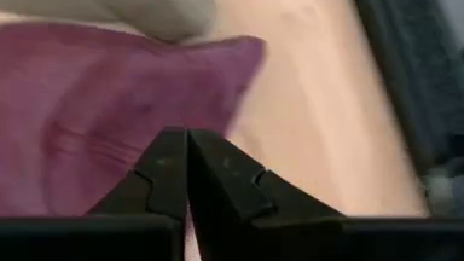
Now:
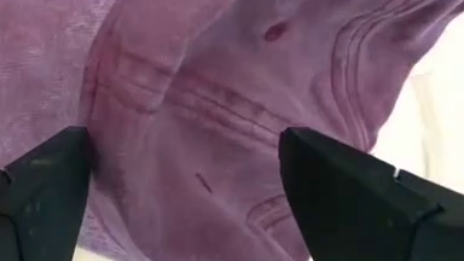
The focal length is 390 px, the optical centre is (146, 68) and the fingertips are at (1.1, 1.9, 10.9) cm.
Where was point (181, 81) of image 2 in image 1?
[93, 141]
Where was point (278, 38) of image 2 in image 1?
[149, 112]
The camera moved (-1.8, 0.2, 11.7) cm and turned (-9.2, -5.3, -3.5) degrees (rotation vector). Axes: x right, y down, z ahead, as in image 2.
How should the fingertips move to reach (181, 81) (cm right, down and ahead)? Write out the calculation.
Same point in image 1: (93, 141)
Lens distortion: small
Without the rotation = (93, 141) rotated by (9.2, 5.3, 3.5) degrees = (128, 75)
Disparity in x = 128 − 181 = -53 px
Pixels from centre = 128 − 146 = -18 px
Depth = (focal length × move right − pixels from centre × move ahead) / disparity = (390 × (-1.8) − (-18) × 11.7) / (-53) = (-702 − (-210.6)) / (-53) = -491.4 / (-53) = 9.3 cm
Right of the camera = (x − centre x) × depth / focal length = (181 − 146) × 9.3 / 390 = 0.8 cm
Down from the camera = (y − centre y) × depth / focal length = (81 − 68) × 9.3 / 390 = 0.3 cm
Offset = (right, down, depth) − fingertips = (0.8, 0.3, 9.3) − (1.1, 1.9, 10.9) = (-0.3, -1.6, -1.6) cm
Is that point where the fingertips would close? no
